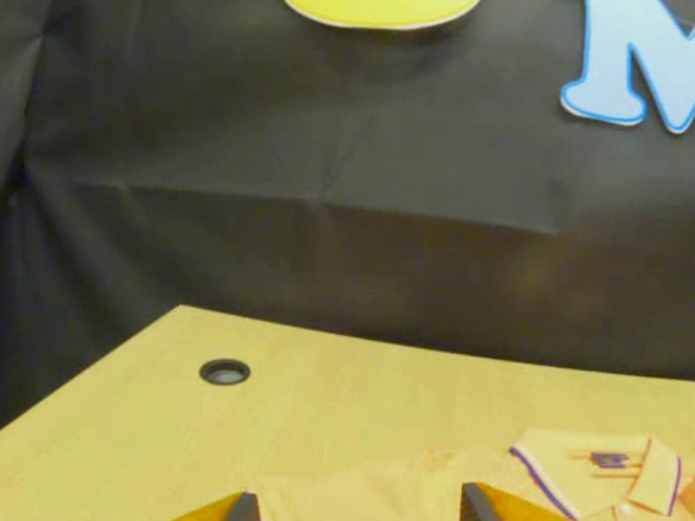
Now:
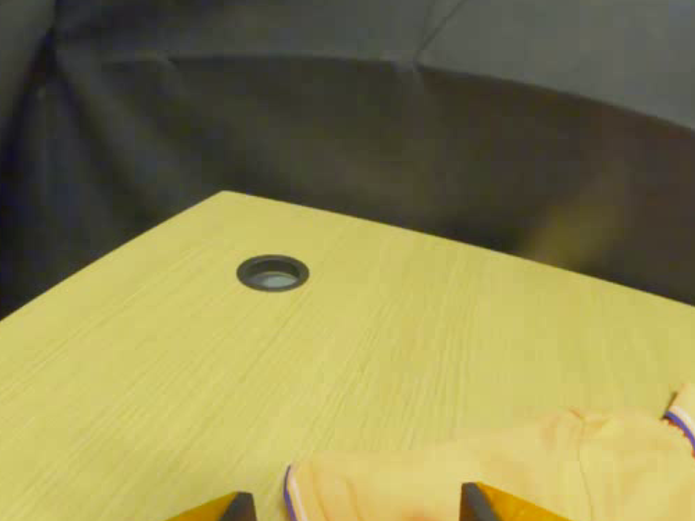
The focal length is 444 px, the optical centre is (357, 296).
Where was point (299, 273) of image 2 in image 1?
[244, 371]
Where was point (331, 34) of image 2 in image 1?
[257, 177]
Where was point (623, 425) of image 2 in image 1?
[468, 457]
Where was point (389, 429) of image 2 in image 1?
[309, 470]
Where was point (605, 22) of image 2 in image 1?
[468, 151]
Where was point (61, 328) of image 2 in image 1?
[83, 416]
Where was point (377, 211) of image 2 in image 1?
[300, 317]
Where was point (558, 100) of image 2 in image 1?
[431, 222]
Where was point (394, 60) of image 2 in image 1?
[305, 199]
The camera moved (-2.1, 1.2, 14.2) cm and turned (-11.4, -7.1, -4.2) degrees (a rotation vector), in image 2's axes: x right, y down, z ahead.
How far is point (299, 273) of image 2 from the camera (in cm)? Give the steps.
In image 1: (244, 371)
Lens distortion: too large to triangulate
Estimated depth ≈ 33.9 cm
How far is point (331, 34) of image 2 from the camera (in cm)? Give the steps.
In image 1: (257, 177)
Lens distortion: too large to triangulate
Estimated depth ≈ 38.1 cm
